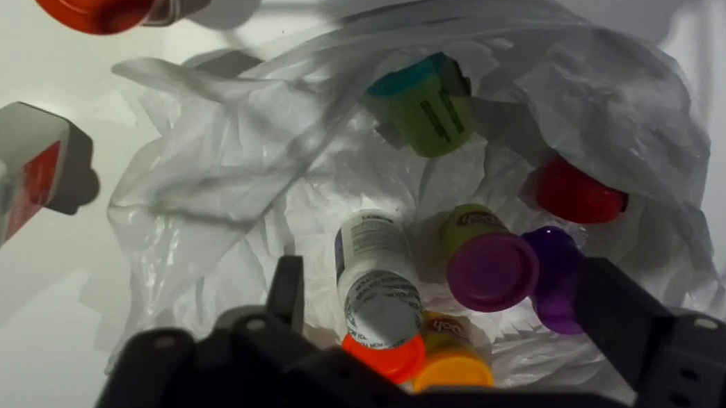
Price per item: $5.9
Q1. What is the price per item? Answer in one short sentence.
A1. The price per item is $5.9.

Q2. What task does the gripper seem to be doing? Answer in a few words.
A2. Putting items in or taking them out of a bag

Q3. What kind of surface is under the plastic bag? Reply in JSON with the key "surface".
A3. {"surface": "a plain white surface"}

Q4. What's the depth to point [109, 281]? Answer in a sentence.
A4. That's 0.338 metres.

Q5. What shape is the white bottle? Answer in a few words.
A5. Roughly cylindrical

